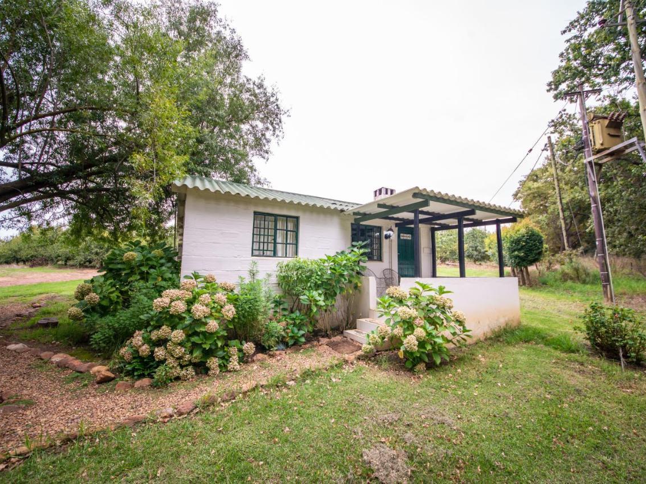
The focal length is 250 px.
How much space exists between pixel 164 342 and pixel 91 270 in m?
18.4

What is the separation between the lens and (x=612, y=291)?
6590 millimetres

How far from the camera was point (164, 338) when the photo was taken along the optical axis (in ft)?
12.0

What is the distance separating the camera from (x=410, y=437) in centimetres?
236

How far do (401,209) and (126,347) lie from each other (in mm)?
5551

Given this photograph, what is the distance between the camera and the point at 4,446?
2.18 meters

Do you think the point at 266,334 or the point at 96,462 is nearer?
the point at 96,462

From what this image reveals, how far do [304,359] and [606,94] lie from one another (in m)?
14.5

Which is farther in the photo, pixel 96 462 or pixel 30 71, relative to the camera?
pixel 30 71

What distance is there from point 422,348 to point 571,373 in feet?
7.25

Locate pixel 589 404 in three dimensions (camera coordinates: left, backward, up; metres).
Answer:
(-3.19, -2.87, -1.95)

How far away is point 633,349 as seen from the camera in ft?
12.3

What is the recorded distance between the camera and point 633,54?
6.56 m

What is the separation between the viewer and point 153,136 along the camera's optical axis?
5.16 metres

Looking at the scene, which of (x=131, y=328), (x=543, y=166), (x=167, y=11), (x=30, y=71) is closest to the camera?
(x=131, y=328)

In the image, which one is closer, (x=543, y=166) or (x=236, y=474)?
(x=236, y=474)

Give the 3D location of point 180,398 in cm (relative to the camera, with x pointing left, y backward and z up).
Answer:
(169, -309, -188)

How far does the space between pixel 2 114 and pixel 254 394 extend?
683 cm

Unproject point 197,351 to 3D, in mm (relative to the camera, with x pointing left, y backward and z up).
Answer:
(1796, -3719, -1592)

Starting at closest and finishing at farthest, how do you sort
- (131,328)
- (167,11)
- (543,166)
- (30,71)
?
1. (131,328)
2. (30,71)
3. (167,11)
4. (543,166)

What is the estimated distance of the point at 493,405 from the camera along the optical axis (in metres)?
2.92

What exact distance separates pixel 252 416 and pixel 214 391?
784 millimetres

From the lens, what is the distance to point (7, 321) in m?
6.28
